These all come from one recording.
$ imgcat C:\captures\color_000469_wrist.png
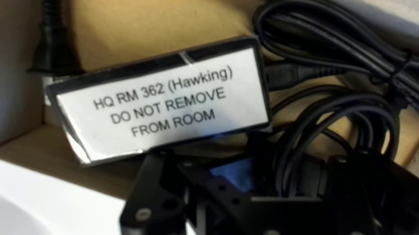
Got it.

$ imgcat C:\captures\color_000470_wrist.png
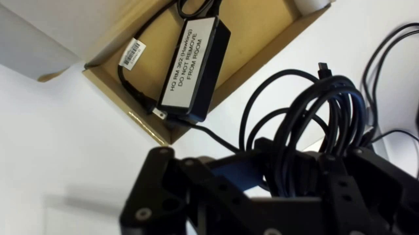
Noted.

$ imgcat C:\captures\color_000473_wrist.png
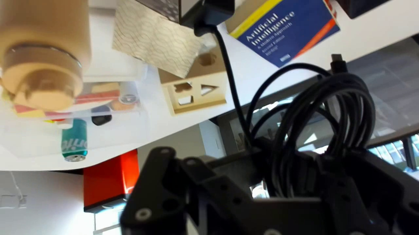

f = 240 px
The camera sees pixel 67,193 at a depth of three hundred thirty centimetres.
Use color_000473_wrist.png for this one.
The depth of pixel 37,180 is two hundred ninety-nine centimetres.
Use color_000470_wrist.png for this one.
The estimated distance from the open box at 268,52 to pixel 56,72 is twenty-seven centimetres.
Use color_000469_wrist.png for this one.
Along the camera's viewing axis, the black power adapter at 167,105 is twelve centimetres out.
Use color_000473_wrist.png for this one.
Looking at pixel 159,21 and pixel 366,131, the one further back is pixel 159,21.
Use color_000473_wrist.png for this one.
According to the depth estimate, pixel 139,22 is thirty-six centimetres from the camera.
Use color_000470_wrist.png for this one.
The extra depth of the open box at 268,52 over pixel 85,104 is five centimetres.
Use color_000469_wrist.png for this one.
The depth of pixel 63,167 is seventeen centimetres.
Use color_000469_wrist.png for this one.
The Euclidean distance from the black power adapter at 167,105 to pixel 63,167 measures ten centimetres.
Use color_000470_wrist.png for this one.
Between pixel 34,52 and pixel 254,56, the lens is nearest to pixel 34,52.
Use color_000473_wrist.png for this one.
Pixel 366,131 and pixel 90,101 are sixty-one centimetres apart.
